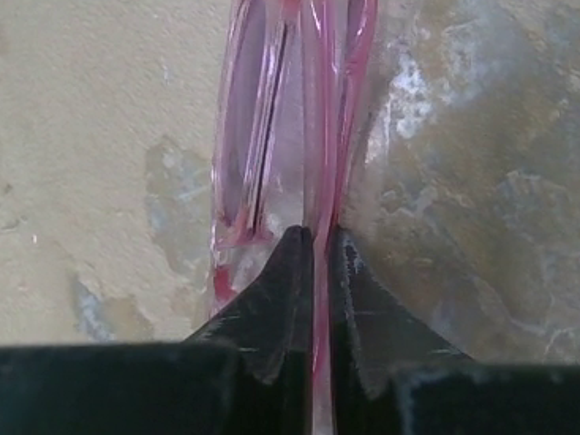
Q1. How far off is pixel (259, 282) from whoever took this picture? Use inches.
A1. Estimated at 4.3in.

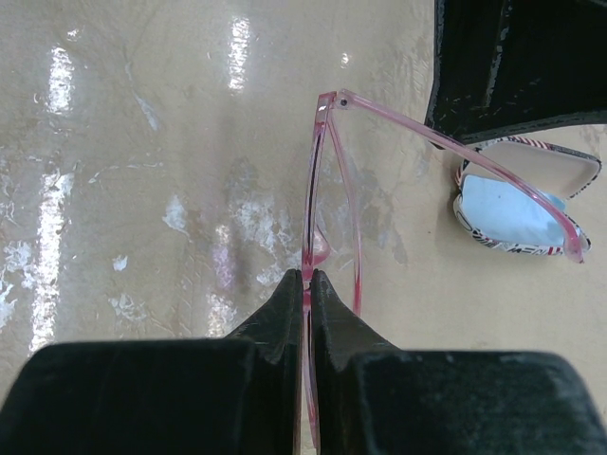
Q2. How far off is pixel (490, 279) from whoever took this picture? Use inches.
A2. Estimated at 14.8in.

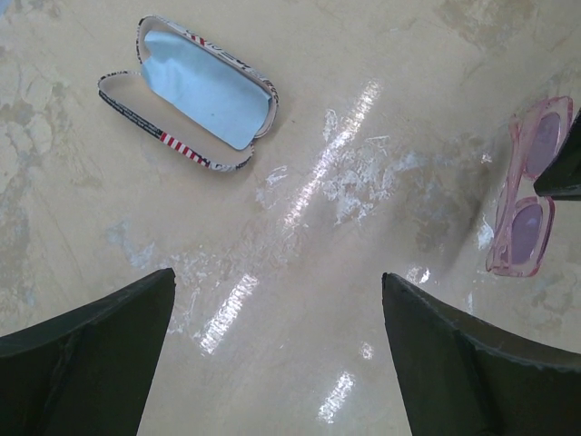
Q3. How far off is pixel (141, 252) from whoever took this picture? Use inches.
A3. Estimated at 14.1in.

